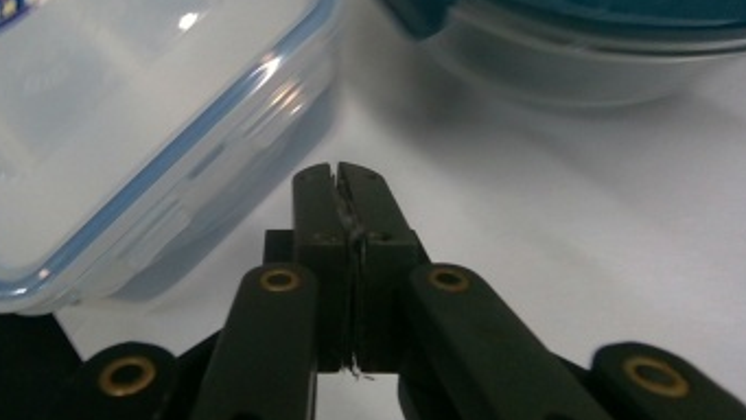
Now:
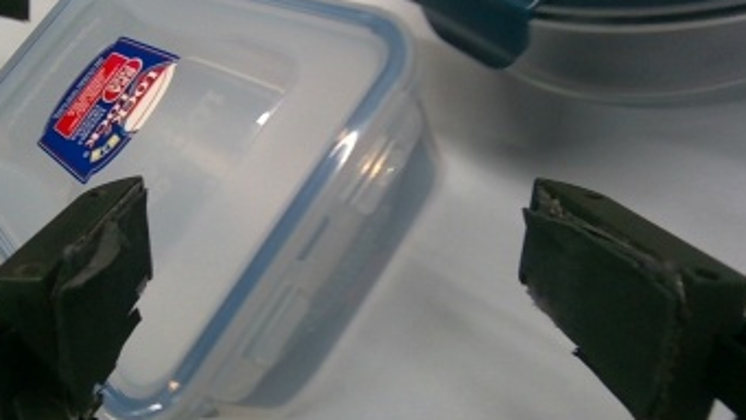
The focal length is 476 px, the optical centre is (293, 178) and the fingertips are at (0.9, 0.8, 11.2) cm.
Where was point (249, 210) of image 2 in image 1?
[152, 115]
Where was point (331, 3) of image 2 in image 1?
out of view
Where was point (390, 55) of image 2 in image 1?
out of view
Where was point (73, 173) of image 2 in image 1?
out of view
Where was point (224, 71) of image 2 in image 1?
out of view
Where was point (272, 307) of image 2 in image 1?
[155, 217]
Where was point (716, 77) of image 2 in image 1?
[580, 97]
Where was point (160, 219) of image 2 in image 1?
[54, 106]
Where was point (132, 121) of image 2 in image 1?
out of view
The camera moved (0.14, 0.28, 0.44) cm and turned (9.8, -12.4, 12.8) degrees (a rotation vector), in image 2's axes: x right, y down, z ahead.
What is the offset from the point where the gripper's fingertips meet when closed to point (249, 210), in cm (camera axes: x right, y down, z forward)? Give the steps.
Match in image 1: (152, 115)
Lens distortion: small
Without the rotation = (152, 115) rotated by (-9.8, 12.4, -12.8) degrees = (258, 217)
Disparity in x = 258 - 249 = 9 px, too small to triangulate
Depth ≈ 11.6 cm
Right of the camera = (x - centre x) * depth / focal length = (249 - 293) * 11.6 / 476 = -1.1 cm
Down from the camera = (y - centre y) * depth / focal length = (210 - 178) * 11.6 / 476 = 0.8 cm
From the fingertips = (right, down, depth) - fingertips = (-1.1, 0.8, 11.6) - (0.9, 0.8, 11.2) = (-2.0, 0.0, 0.4) cm
Between the fingers? yes
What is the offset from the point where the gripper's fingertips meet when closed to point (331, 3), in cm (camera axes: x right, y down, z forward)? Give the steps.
Match in image 1: out of view, so can't triangulate
Depth ≈ 13.7 cm
Right of the camera = (x - centre x) * depth / focal length = (331 - 293) * 13.7 / 476 = 1.1 cm
Down from the camera = (y - centre y) * depth / focal length = (3 - 178) * 13.7 / 476 = -5.0 cm
From the fingertips = (right, down, depth) - fingertips = (1.1, -5.0, 13.7) - (0.9, 0.8, 11.2) = (0.2, -5.8, 2.5) cm
Between the fingers? no
